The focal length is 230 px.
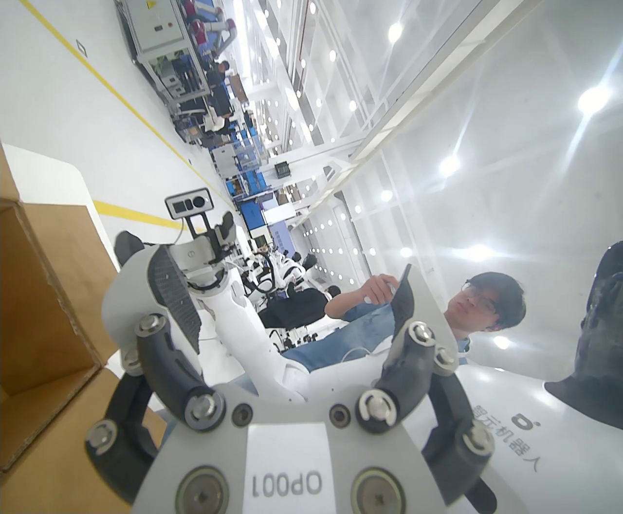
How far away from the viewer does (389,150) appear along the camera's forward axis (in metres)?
5.40

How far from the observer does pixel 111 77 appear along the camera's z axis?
2367mm

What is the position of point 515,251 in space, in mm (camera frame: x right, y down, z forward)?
(3584, -22, 3633)

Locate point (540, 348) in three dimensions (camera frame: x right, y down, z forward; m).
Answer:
(4.199, 1.647, 3.681)

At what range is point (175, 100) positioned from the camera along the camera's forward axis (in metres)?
4.09

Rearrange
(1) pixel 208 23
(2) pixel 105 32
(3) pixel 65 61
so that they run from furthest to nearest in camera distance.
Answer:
(1) pixel 208 23 > (2) pixel 105 32 > (3) pixel 65 61

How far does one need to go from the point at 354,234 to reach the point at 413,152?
338.0cm

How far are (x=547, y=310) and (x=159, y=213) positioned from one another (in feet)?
19.06

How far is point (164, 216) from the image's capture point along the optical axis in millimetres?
2645

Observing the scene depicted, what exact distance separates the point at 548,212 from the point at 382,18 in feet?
14.01

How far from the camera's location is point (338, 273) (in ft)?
25.00

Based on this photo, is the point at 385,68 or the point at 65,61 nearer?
the point at 65,61

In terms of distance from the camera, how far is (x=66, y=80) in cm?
157.1

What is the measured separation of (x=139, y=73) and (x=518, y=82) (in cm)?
526.7

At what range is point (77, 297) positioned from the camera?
29.6cm

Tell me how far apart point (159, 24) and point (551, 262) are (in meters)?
6.79

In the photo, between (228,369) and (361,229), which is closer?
(228,369)

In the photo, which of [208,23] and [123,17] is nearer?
[123,17]

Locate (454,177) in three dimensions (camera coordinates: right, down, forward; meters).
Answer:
(2.904, -1.374, 4.170)

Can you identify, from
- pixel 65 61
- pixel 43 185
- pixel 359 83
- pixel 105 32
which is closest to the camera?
pixel 43 185

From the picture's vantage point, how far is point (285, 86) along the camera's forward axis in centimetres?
694.9

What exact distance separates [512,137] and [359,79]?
3.65 metres

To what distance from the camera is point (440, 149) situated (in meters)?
4.20
